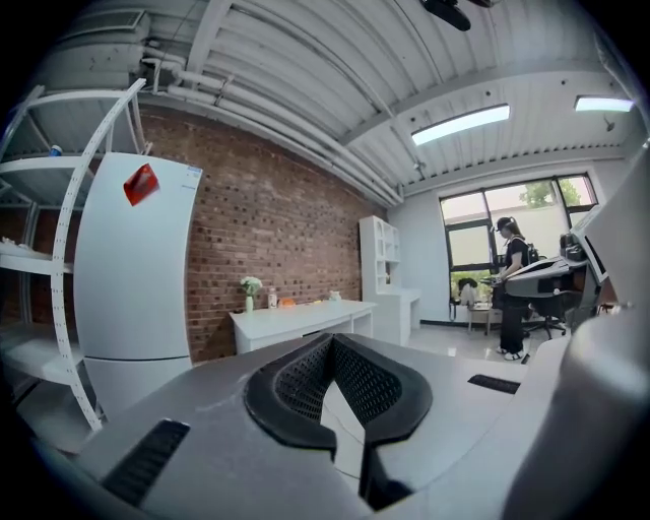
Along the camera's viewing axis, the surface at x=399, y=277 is 2.73 m out.
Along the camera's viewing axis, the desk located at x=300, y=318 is 1.00 m out.
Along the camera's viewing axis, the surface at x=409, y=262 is 2.83 m out.
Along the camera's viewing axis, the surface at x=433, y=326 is 2.36 m out.
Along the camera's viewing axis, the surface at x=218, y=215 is 1.07 m out.
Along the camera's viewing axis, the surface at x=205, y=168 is 0.97 m out.
